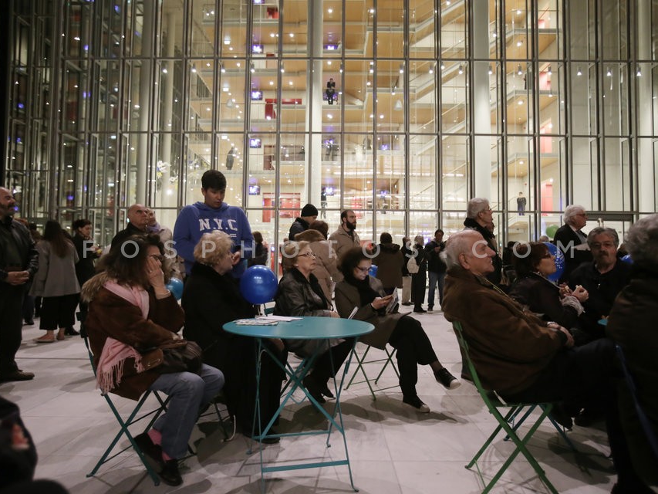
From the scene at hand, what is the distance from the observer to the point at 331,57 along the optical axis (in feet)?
47.9

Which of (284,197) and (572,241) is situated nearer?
(572,241)

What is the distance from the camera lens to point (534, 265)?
11.6 feet

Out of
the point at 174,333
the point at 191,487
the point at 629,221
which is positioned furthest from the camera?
the point at 629,221

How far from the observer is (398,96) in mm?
14982

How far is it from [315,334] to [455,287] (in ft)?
2.82

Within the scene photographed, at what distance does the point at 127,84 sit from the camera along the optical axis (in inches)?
579

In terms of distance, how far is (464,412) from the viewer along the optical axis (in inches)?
152

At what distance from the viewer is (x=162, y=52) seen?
1499 centimetres

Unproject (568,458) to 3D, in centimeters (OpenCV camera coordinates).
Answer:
(151, 133, 293)

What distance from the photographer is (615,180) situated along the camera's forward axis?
14257 mm

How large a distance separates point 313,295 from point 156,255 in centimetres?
143

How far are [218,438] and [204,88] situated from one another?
43.9 feet

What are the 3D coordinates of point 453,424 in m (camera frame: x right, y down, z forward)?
(0.95, 1.36, 3.57)

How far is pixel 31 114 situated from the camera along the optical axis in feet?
53.0

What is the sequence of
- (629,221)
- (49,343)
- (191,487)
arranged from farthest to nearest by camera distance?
(629,221) > (49,343) > (191,487)

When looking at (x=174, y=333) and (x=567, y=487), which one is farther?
(x=174, y=333)

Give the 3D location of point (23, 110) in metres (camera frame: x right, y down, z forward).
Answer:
(-10.55, -4.70, 16.10)

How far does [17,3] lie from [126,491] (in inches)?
758

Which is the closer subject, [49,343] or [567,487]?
[567,487]

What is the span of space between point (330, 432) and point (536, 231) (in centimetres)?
1275

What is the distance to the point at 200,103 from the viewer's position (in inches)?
573

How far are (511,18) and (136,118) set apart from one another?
40.4ft
